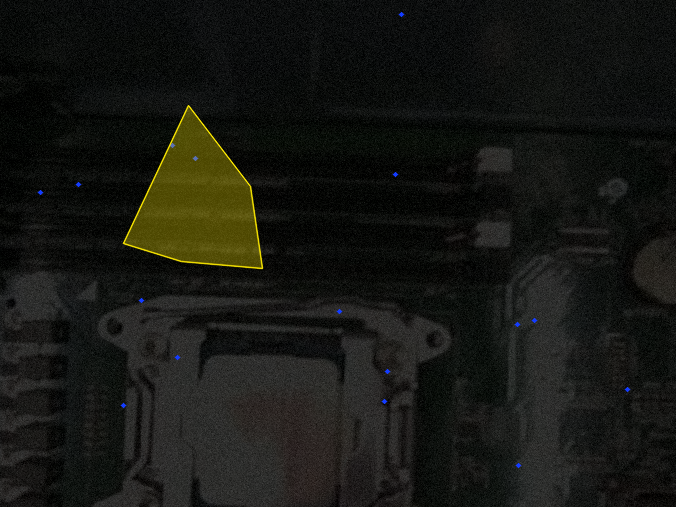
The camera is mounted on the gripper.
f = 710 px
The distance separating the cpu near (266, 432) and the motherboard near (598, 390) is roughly 3.9 in.
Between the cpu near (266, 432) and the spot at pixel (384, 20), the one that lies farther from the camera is the cpu near (266, 432).
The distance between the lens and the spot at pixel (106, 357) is 8.0 in.
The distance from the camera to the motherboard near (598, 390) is 8.4 in.
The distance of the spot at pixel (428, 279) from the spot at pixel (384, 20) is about 3.2 in.
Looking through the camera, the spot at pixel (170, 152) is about 8.2 in away.
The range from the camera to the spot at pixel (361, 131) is 8.4 in.
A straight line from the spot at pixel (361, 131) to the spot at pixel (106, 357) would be 4.0 in long.
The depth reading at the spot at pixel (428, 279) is 8.3 in.
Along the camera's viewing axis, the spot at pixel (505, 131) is 8.6 in out.
